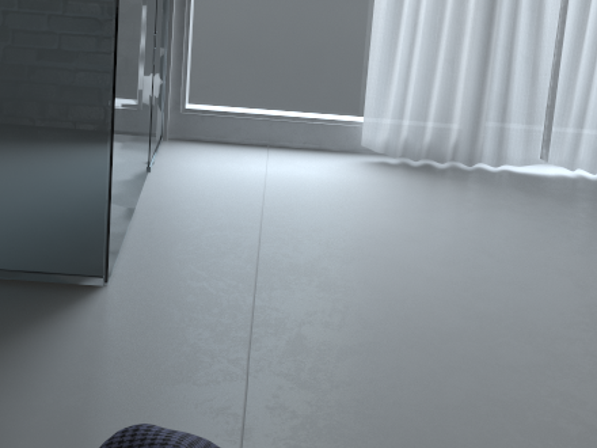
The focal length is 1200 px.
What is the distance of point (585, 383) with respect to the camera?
265 cm

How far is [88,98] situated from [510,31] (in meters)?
1.62

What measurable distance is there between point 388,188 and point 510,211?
1.27 ft

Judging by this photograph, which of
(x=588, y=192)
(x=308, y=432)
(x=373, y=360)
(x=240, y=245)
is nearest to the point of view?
(x=308, y=432)

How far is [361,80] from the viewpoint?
4.03m

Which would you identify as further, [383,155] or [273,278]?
[383,155]

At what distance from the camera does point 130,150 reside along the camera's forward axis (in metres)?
3.18

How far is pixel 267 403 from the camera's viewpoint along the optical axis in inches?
97.2

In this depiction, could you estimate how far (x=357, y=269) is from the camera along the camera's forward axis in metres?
3.14

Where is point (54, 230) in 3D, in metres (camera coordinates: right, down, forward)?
(-0.58, 0.01, 2.88)

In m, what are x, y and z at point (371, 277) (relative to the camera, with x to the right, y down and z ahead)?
(0.19, 0.14, 3.10)

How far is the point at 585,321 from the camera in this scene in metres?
2.95

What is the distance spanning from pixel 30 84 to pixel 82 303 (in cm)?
52

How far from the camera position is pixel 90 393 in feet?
8.06

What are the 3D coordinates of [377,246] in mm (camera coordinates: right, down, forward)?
(217, 59, 3297)

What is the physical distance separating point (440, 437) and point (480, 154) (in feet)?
5.83

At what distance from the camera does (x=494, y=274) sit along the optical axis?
10.4 feet

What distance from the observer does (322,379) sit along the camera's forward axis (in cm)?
258

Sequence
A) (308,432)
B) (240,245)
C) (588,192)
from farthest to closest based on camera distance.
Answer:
(588,192) → (240,245) → (308,432)

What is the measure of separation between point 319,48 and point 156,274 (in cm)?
128

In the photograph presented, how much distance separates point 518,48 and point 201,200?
118cm

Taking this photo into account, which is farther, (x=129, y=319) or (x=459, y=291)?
(x=459, y=291)

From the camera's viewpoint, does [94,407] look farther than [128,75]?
No
